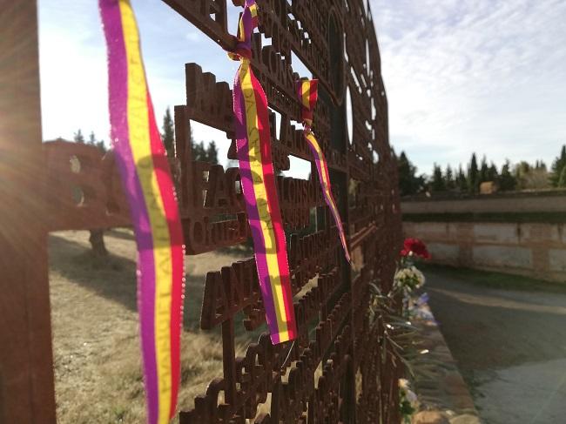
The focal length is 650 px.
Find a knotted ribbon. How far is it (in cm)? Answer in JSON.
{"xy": [316, 151], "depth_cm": 86.3}
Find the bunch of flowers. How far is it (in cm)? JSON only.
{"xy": [408, 268], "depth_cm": 193.1}
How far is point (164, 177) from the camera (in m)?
0.685
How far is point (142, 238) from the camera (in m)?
0.680
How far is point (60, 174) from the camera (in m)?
0.677
